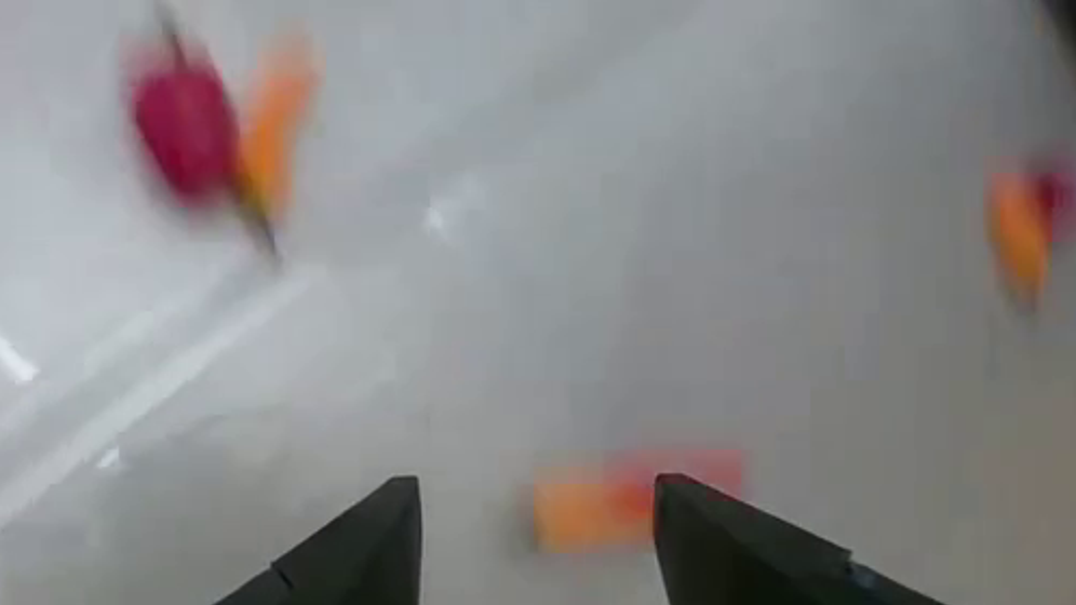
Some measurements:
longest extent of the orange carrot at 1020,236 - 0.063 m
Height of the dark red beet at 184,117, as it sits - 0.025 m
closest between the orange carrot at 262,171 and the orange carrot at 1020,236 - the orange carrot at 262,171
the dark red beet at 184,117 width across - 0.024 m
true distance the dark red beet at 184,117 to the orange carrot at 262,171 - 0.025 m
